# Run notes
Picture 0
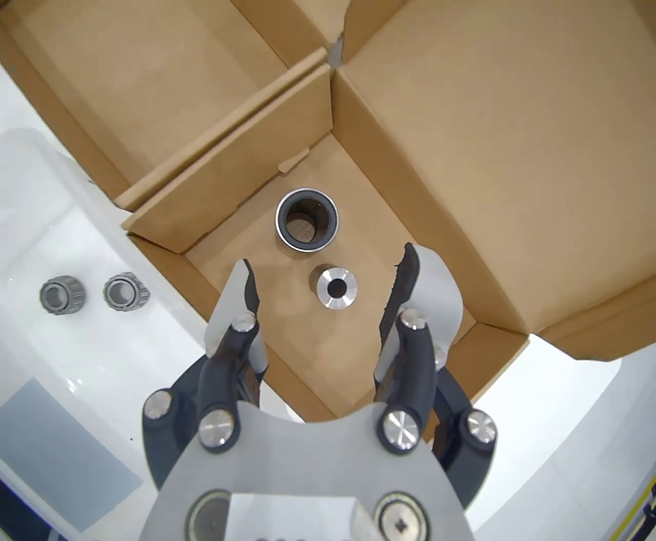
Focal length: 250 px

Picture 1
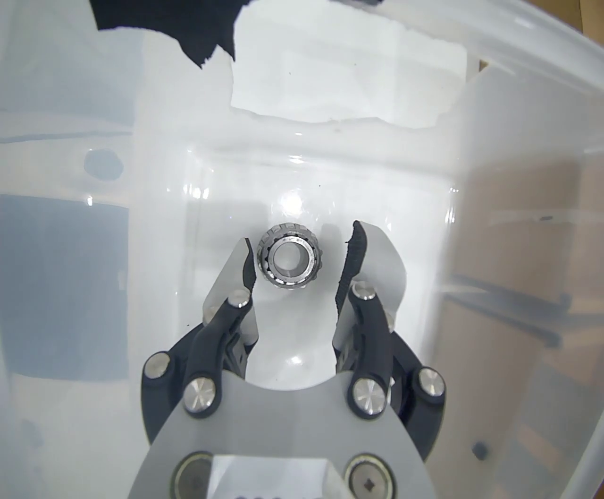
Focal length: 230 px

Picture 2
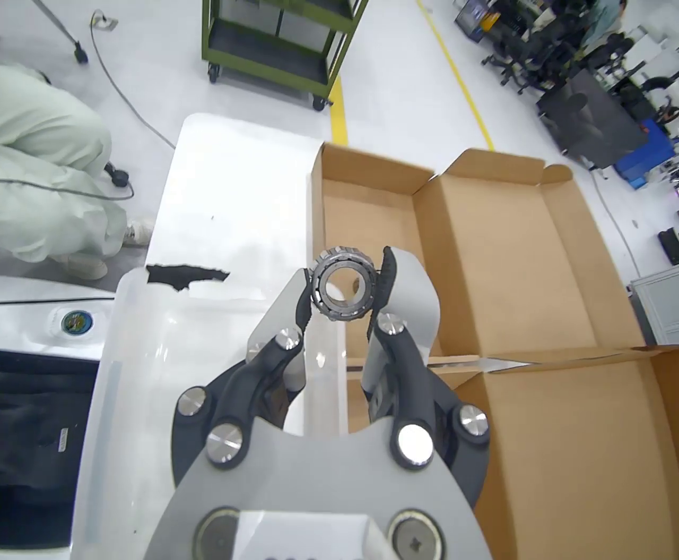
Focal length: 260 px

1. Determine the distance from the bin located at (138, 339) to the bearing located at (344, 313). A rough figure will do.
26 centimetres
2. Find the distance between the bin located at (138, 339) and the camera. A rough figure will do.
27 centimetres
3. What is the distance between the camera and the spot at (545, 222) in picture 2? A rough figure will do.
42 centimetres
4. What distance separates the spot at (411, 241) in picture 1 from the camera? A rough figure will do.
14 centimetres
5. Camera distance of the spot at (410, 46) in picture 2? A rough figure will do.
216 centimetres
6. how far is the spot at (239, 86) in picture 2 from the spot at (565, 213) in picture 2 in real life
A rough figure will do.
148 centimetres
